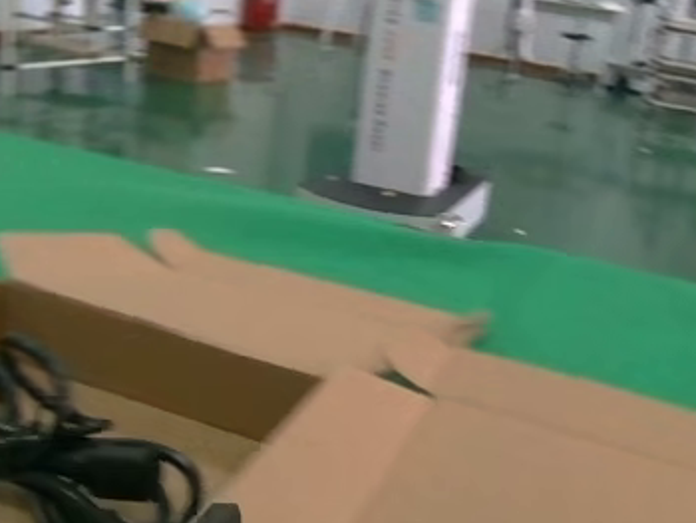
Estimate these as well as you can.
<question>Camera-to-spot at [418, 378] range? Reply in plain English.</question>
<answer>42.4 cm, roughly.</answer>
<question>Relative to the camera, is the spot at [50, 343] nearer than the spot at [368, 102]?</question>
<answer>yes</answer>
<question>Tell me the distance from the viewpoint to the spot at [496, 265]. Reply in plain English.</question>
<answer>Estimated at 73.6 cm.</answer>
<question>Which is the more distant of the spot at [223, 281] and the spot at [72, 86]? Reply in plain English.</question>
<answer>My answer is the spot at [72, 86].</answer>
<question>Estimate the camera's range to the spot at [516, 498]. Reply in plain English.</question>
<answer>The camera is 34.5 cm from the spot at [516, 498].</answer>
